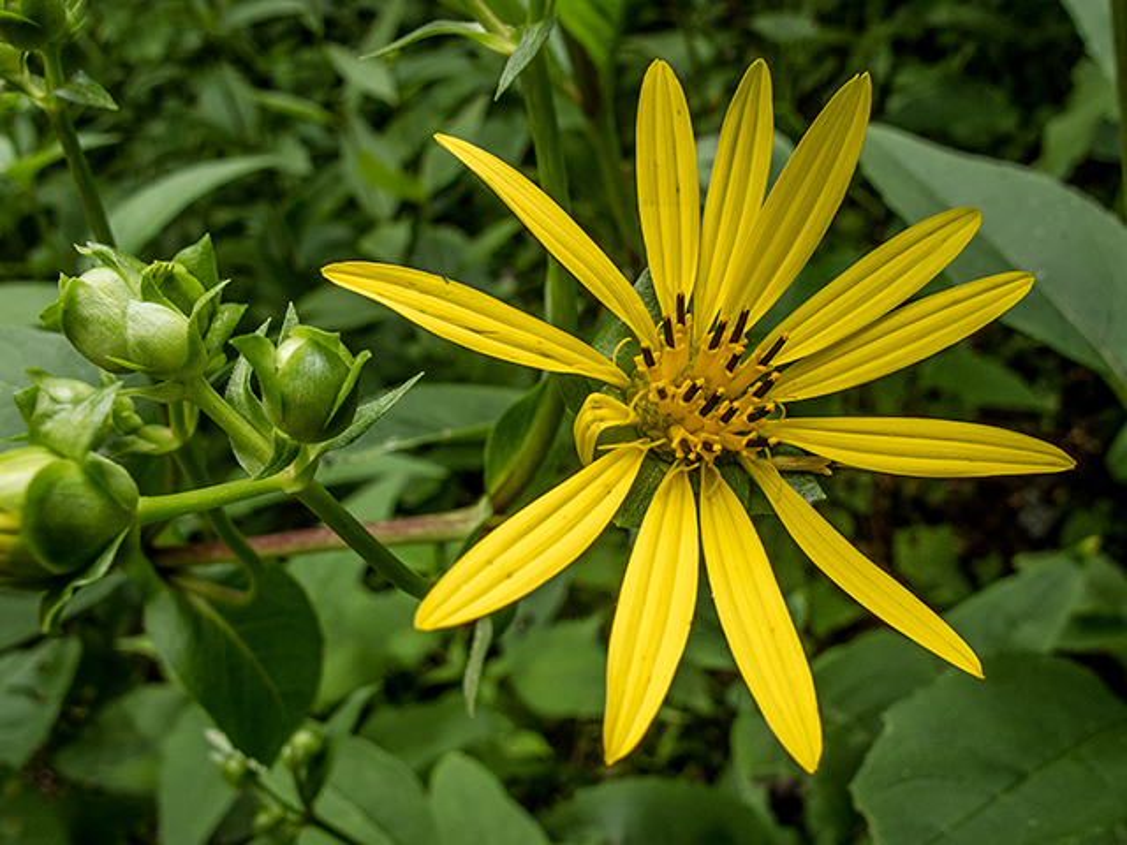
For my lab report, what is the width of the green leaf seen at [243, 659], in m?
0.020
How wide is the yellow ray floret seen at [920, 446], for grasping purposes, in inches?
0.2
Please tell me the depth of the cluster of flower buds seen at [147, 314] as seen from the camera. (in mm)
96
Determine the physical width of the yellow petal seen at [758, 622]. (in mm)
6
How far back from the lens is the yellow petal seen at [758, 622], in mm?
106
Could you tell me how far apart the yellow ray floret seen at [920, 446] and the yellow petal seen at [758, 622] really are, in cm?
2.4
